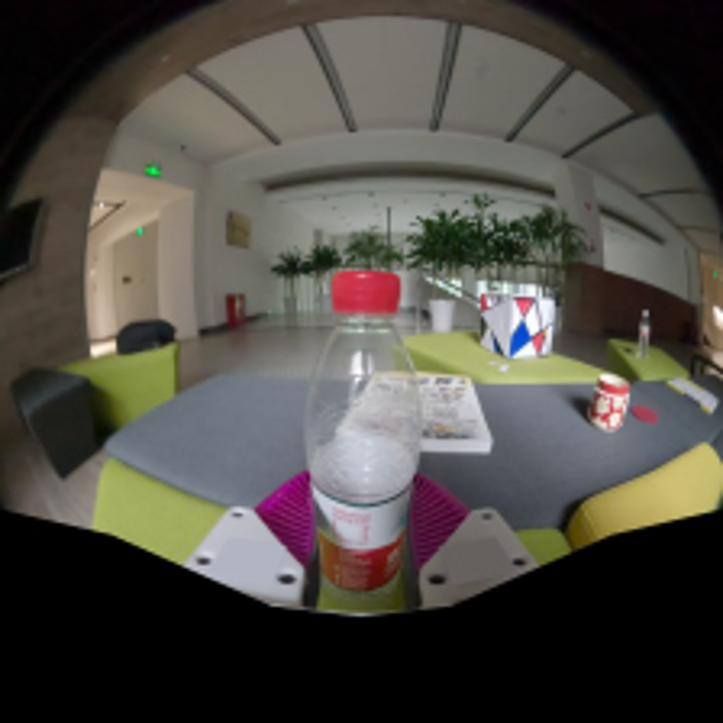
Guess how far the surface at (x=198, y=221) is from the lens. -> Roughly 3.57 m
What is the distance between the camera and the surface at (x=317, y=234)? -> Roughly 8.91 m
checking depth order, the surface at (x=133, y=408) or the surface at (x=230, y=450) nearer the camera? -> The surface at (x=230, y=450)
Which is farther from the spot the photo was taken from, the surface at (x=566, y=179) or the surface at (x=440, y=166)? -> The surface at (x=440, y=166)
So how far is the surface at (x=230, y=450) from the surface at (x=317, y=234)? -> Roughly 9.70 m
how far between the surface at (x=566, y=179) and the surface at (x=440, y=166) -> Roughly 2.54 m
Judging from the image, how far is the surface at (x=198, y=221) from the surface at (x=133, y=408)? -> Roughly 3.82 m
